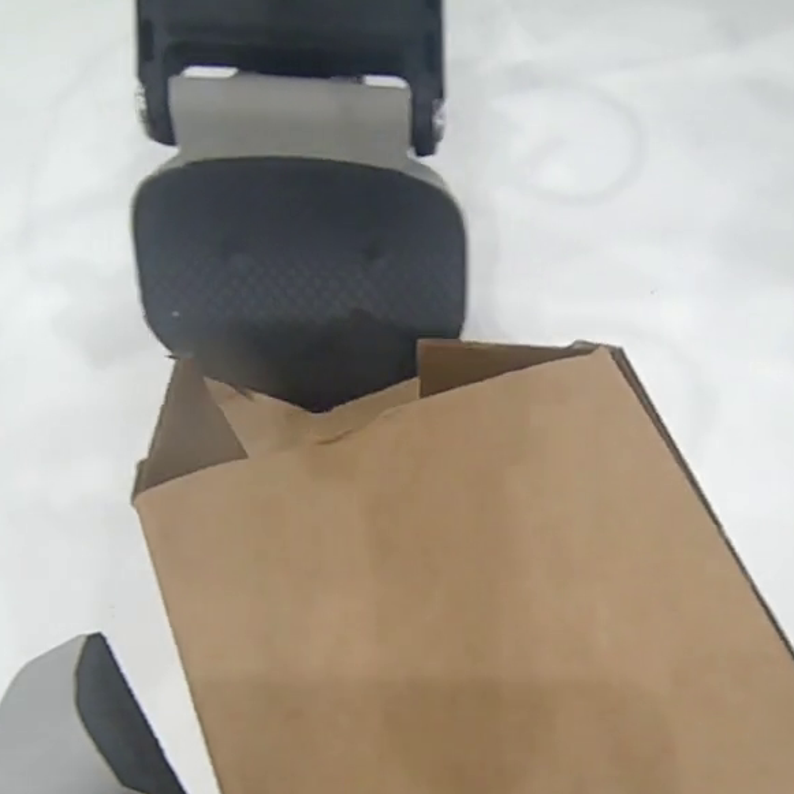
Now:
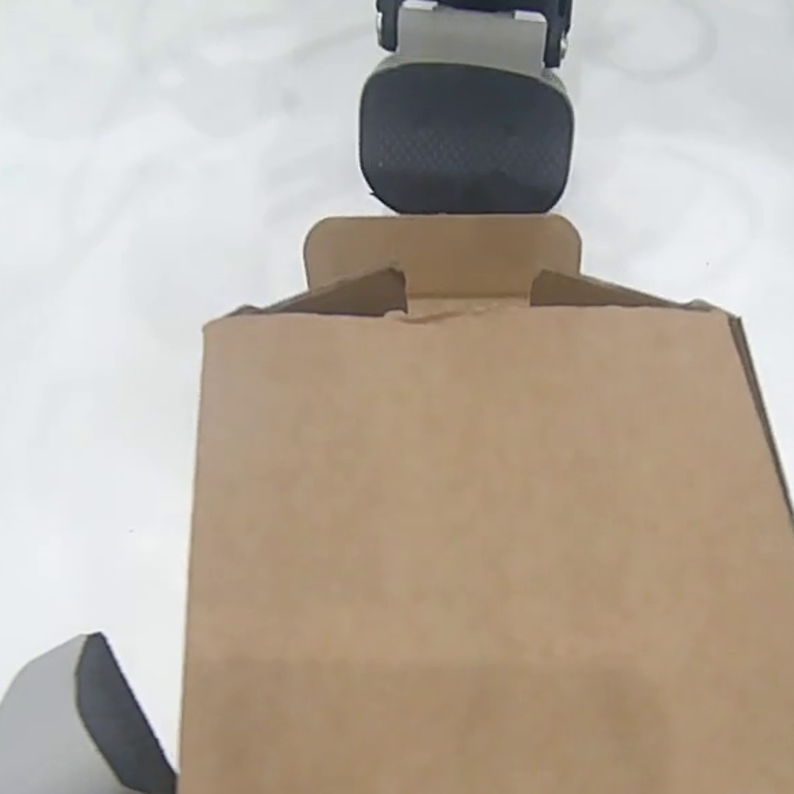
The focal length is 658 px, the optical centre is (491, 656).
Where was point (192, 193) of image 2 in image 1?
hidden
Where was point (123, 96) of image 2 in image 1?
[76, 176]
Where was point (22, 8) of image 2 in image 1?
out of view
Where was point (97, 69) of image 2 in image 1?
[49, 150]
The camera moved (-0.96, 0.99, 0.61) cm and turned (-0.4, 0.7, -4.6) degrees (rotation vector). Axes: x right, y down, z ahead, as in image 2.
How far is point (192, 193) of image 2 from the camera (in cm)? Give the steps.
Match in image 1: hidden, so can't triangulate
Estimated depth ≈ 21.0 cm
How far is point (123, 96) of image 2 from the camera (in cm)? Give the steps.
Match in image 1: (76, 176)
Lens distortion: too large to triangulate
Estimated depth ≈ 22.3 cm
